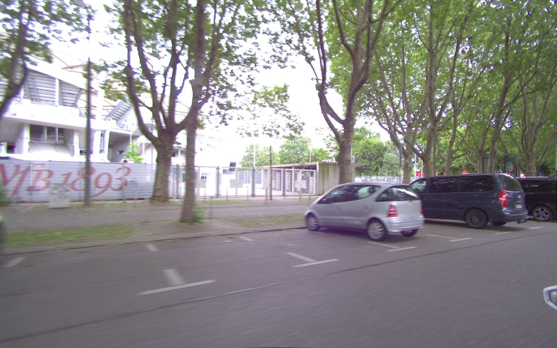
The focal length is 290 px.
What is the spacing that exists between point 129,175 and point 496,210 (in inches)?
832

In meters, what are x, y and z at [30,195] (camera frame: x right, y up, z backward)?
(-15.51, -1.15, -17.75)

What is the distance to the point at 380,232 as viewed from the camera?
24.6ft

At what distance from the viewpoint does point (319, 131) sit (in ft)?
86.7

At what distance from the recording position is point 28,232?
833 centimetres

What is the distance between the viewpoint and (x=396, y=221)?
7.44 m

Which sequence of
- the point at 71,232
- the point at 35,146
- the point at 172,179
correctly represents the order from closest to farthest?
the point at 71,232 < the point at 172,179 < the point at 35,146

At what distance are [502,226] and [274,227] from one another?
8.03 meters

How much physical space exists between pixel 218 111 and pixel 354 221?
34.4 feet

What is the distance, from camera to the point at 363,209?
7870mm

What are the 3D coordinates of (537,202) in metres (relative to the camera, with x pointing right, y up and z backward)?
(11.31, -1.14, -12.60)

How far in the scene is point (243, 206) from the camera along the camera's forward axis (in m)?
15.5

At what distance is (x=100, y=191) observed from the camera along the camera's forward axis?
19614 mm

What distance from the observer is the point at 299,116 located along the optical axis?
2226 centimetres

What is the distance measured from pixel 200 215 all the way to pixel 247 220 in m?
1.79

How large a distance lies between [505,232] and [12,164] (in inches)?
978

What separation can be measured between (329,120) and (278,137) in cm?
1003

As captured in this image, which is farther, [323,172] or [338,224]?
[323,172]

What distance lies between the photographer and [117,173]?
20.1 m

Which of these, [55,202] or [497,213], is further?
[55,202]

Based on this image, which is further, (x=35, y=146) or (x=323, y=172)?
(x=35, y=146)

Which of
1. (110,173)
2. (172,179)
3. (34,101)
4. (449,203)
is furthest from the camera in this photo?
(34,101)

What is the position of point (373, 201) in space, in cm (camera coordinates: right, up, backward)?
(251, -67, -769)
